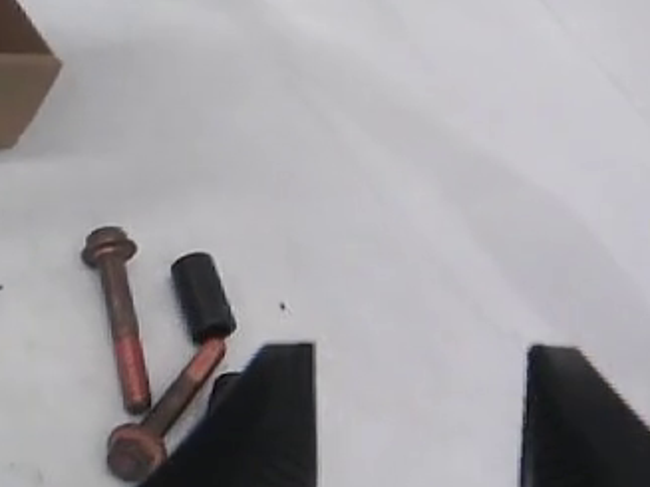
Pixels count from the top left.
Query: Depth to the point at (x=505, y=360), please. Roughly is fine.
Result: It's 49 cm away.
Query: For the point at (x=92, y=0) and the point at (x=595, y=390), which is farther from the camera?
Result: The more distant is the point at (x=92, y=0).
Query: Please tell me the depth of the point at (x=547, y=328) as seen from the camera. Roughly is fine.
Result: About 52 cm from the camera.
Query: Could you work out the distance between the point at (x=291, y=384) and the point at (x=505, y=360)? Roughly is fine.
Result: They're about 39 cm apart.
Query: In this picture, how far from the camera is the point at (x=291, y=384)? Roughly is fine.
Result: Looks like 11 cm.
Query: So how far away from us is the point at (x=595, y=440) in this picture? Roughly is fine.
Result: Roughly 9 cm.
